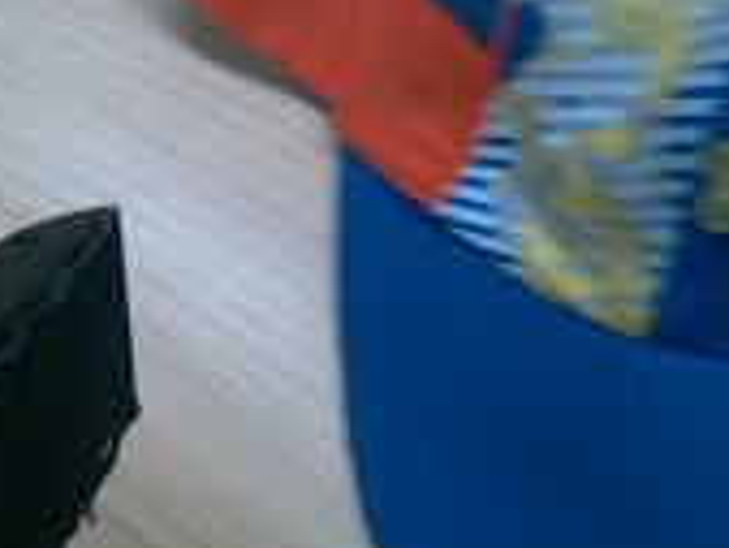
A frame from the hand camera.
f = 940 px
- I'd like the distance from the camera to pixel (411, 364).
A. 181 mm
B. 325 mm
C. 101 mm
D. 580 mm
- A.
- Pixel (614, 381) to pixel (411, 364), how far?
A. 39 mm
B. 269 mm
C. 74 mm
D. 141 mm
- A.
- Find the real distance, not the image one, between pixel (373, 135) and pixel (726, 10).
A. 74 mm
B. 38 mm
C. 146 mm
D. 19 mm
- A.
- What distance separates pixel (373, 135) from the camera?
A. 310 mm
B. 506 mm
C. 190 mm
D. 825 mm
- C.
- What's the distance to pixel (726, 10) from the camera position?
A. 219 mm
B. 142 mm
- B.
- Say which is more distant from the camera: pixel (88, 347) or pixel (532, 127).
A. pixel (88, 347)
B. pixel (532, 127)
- B.
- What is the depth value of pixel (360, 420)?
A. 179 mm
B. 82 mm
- A.
